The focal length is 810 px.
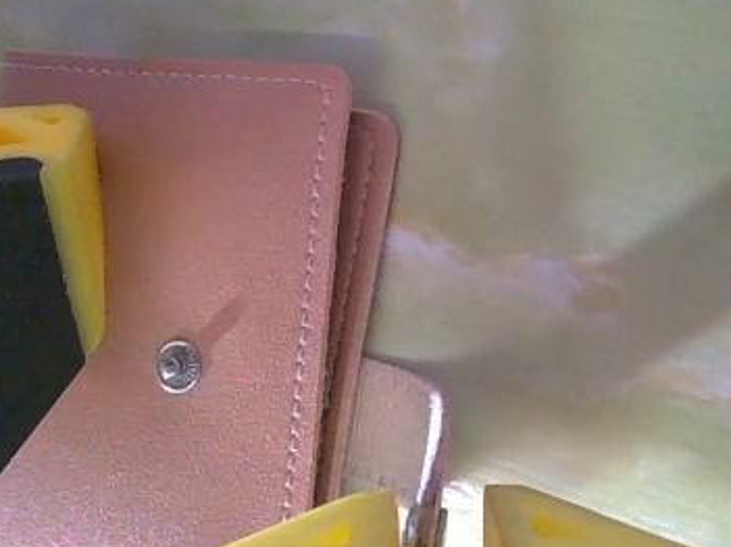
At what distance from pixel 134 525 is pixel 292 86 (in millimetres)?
81

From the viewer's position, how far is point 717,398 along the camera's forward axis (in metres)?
0.12

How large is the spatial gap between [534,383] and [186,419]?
0.194 ft

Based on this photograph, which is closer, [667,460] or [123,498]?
[667,460]

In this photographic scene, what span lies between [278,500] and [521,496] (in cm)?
6.0

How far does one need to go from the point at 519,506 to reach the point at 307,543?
22mm

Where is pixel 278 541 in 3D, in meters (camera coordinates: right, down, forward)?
(-0.008, 0.026, 0.081)

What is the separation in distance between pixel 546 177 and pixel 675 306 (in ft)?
0.09

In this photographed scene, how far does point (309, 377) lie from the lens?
135 mm

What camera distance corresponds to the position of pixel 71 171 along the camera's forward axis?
0.388ft

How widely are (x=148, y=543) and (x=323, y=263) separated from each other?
5.9 centimetres

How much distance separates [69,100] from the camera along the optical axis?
0.15 m

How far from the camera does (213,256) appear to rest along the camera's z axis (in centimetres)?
13.8

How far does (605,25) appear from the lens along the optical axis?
117mm

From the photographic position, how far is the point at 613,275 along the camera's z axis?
0.12 m

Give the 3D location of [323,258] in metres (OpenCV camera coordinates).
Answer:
(-0.006, -0.002, 0.132)

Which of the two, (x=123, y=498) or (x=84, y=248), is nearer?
(x=84, y=248)

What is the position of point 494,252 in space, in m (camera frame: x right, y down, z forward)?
(0.021, -0.003, 0.129)

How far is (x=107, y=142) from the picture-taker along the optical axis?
0.473 feet

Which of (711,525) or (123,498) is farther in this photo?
(123,498)

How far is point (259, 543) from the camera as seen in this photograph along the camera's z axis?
81mm
